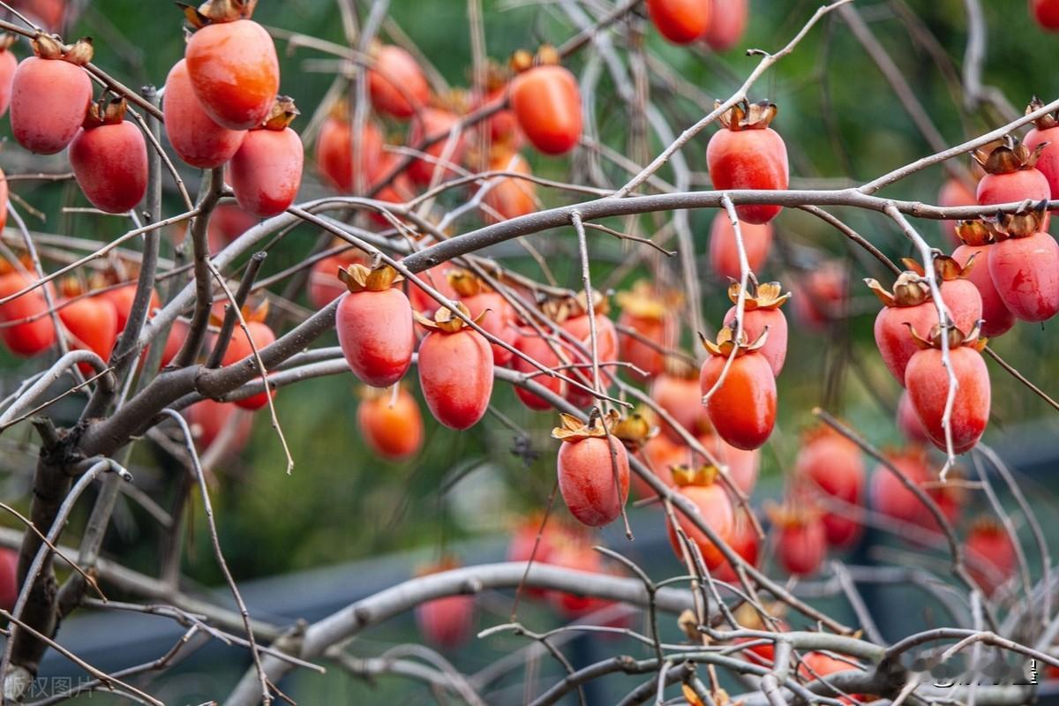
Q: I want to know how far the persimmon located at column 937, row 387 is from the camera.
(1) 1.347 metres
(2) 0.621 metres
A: 2
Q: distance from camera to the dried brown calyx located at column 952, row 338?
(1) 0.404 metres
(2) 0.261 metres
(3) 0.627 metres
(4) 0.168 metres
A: 3
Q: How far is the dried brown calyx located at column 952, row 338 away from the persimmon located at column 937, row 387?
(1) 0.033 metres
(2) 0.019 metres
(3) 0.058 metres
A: 2
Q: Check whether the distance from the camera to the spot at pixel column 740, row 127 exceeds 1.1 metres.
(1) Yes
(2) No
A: 2
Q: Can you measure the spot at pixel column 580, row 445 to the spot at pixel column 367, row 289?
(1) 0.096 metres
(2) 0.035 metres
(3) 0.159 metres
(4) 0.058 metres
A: 1
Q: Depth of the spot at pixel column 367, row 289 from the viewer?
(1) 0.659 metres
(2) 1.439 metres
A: 1
